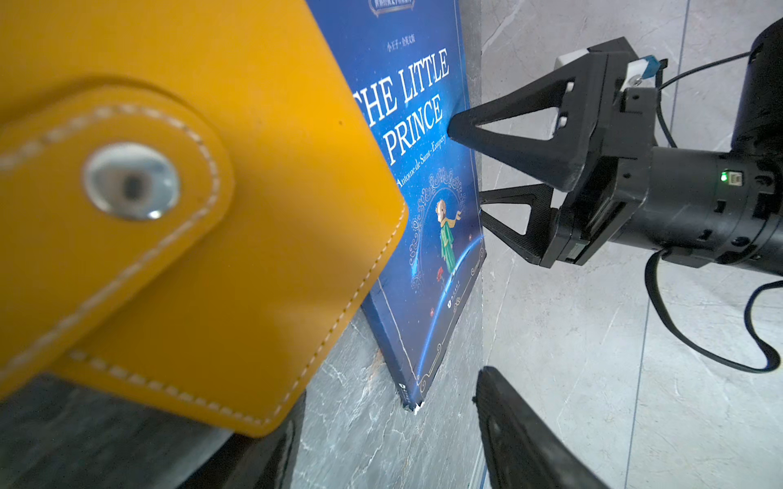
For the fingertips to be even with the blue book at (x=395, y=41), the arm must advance 8 centimeters.
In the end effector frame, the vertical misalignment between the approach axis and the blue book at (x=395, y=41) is 10 centimeters up.
